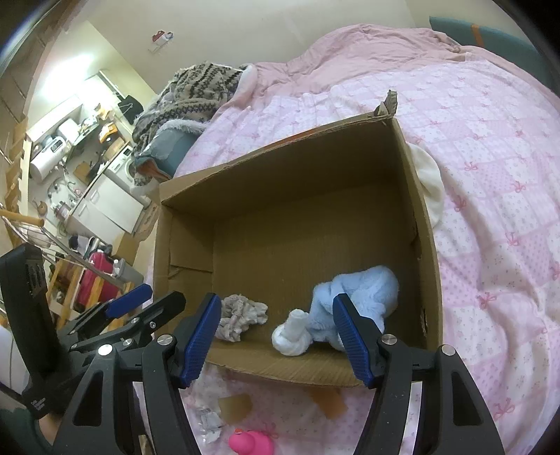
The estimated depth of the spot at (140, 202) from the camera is 2.440 metres.
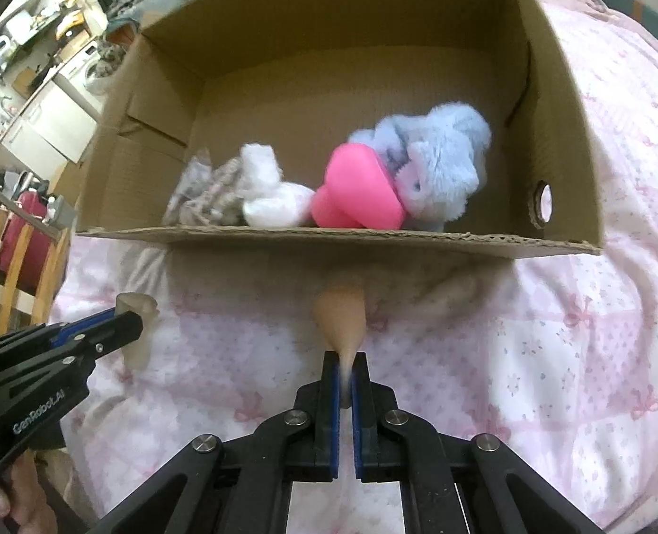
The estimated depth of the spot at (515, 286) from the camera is 0.141 metres.
